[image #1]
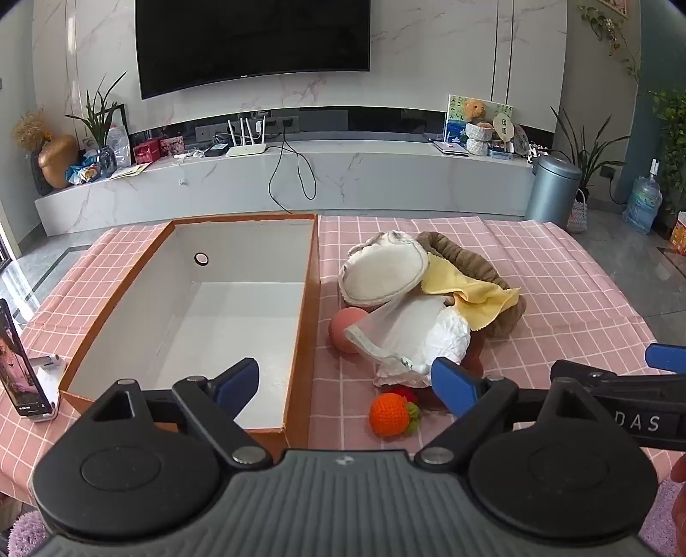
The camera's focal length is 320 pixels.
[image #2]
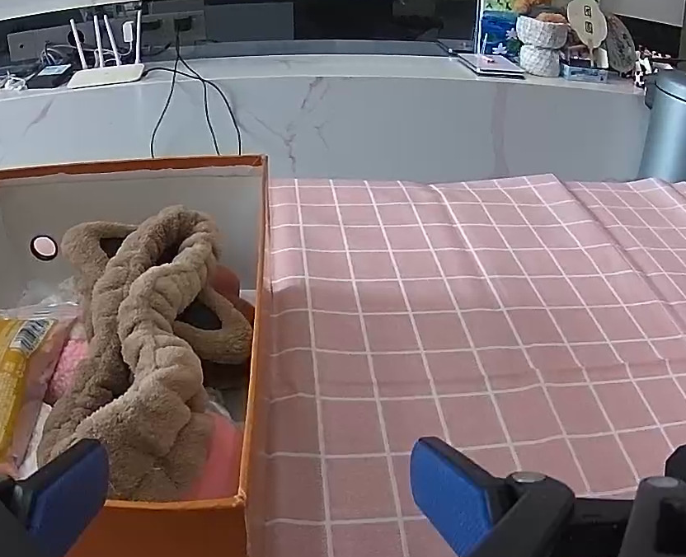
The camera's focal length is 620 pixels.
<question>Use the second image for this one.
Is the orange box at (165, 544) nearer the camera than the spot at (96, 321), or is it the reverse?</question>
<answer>The orange box at (165, 544)</answer>
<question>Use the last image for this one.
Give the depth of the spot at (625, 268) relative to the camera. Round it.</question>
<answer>0.5 metres</answer>
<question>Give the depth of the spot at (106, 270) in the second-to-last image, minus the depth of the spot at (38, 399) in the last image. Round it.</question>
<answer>0.2 metres</answer>
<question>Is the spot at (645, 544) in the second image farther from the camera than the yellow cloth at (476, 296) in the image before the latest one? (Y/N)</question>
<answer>N</answer>
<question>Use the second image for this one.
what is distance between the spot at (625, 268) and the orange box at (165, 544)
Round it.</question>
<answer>0.5 metres</answer>
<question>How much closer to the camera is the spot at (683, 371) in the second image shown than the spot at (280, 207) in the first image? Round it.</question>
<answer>1.2 metres</answer>
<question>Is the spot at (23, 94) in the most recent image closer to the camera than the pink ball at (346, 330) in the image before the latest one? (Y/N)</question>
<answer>N</answer>
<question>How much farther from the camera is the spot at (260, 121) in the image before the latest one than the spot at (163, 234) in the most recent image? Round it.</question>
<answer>1.1 metres</answer>
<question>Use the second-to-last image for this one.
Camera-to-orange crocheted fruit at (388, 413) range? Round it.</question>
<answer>0.3 metres</answer>
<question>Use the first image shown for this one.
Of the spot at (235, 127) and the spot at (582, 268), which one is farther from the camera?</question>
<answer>The spot at (235, 127)</answer>
